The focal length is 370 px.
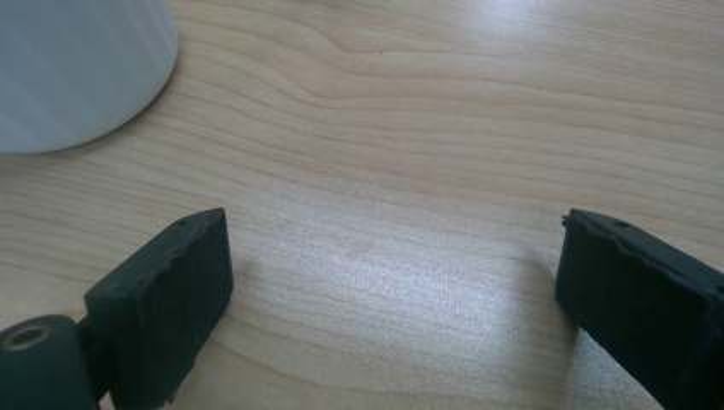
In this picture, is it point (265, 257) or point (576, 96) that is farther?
point (576, 96)

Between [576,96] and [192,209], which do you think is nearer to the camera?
[192,209]

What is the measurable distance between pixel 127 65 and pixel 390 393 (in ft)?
0.392

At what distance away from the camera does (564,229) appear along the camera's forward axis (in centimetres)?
10.9

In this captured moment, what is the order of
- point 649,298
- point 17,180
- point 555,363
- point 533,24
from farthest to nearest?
point 533,24
point 17,180
point 555,363
point 649,298

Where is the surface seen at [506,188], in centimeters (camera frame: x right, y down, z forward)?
(4.5, -0.5, 11.5)

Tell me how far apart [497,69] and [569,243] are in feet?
0.268

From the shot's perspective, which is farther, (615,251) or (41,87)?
(41,87)

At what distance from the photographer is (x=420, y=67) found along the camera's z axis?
0.139m

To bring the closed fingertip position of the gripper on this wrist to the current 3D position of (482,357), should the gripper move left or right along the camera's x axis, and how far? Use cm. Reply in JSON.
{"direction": "right", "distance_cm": 2.1}

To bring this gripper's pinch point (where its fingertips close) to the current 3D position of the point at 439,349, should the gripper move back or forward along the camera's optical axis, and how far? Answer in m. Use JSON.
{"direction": "back", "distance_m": 0.019}

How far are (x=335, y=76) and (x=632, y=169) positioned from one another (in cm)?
10.5

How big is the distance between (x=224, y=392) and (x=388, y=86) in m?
0.108

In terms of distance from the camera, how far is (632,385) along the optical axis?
3.53 inches

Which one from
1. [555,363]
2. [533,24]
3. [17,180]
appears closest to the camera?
[555,363]

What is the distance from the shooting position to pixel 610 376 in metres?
0.090

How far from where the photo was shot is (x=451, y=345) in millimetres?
94

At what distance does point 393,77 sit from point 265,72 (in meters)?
0.048

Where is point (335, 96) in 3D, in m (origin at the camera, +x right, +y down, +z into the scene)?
(-0.009, -0.038, 0.132)

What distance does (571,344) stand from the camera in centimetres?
9.4

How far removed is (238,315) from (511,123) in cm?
10.5

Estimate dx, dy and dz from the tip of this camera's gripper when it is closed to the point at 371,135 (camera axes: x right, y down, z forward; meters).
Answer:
(-0.005, -0.029, 0.012)

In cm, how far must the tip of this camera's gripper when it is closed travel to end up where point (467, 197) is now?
2.5

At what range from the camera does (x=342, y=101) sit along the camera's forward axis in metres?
0.131

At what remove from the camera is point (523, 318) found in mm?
97

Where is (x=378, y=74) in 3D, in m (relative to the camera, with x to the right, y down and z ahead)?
(0.006, -0.048, 0.137)

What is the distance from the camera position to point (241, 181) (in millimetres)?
116
